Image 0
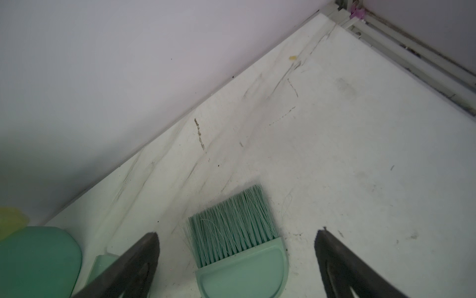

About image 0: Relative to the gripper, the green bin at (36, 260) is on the left.
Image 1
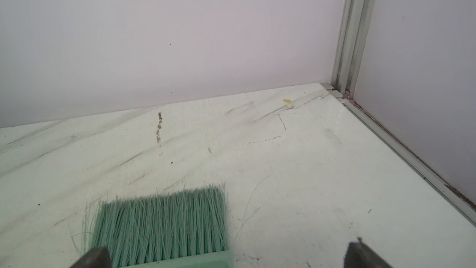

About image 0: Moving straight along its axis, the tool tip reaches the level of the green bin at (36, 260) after 11.6 cm.
